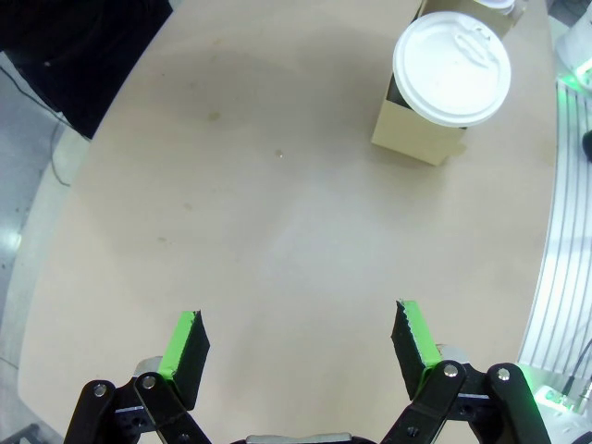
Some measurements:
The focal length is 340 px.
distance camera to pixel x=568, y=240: 47.1 centimeters.
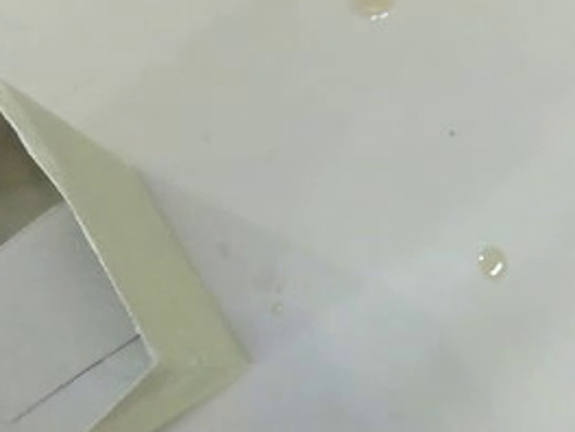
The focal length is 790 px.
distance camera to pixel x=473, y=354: 23.0 centimeters.
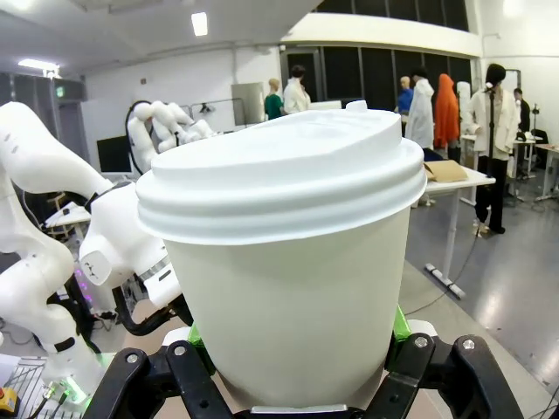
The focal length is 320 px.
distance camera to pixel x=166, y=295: 37.6 centimeters.
